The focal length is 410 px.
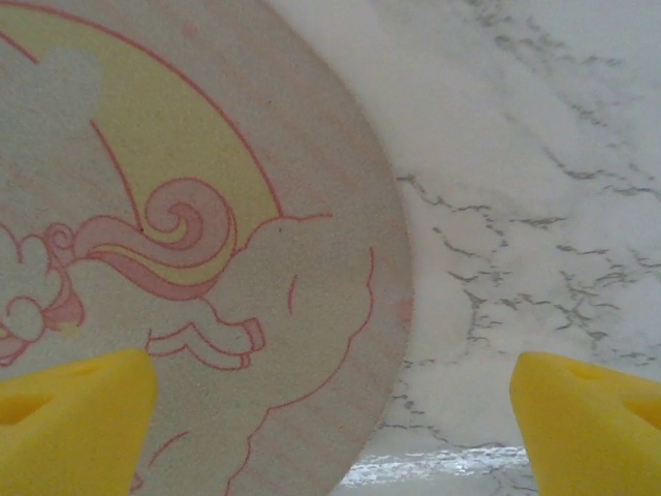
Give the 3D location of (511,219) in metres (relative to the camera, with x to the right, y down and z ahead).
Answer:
(0.050, -0.007, 0.110)

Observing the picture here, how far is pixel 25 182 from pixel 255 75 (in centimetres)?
6.1

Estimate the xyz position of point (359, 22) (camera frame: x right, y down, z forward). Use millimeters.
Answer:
(8, -55, 99)

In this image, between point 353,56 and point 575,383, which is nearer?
point 575,383

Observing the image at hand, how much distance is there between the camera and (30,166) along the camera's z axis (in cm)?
9.7

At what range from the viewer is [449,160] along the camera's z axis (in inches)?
4.18

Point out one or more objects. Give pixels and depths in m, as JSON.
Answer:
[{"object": "unicorn coaster", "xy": [207, 207], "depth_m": 0.102}]

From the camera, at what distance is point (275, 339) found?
11.0 cm

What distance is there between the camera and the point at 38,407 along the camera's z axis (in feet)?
0.238

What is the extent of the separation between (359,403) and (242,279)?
0.049 metres

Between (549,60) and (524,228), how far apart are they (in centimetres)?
4.4

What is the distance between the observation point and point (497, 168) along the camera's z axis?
108mm

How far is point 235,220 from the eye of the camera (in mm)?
103

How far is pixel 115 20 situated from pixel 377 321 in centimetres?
9.9

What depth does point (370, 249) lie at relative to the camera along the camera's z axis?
0.108 meters

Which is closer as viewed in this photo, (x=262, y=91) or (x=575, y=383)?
(x=575, y=383)

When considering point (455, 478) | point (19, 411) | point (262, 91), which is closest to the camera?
point (19, 411)

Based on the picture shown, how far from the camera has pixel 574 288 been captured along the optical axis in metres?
0.116
